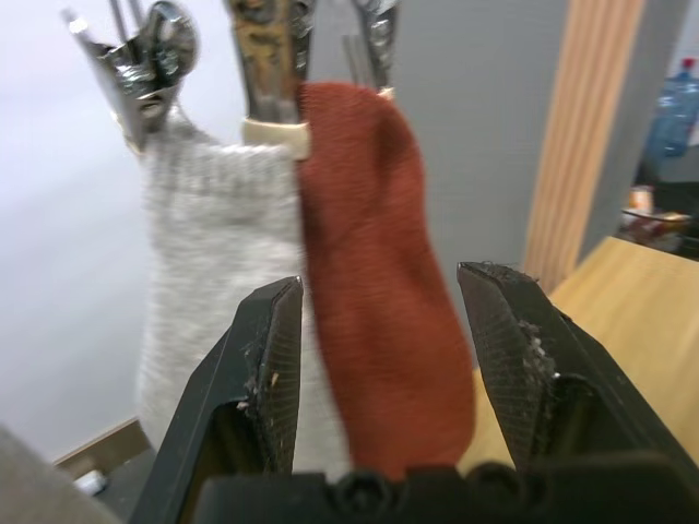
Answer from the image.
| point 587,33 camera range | 11.8 inches |
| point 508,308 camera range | 3.0 inches |
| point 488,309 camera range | 3.4 inches |
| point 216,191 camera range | 4.7 inches |
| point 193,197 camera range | 4.7 inches |
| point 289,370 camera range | 3.4 inches |
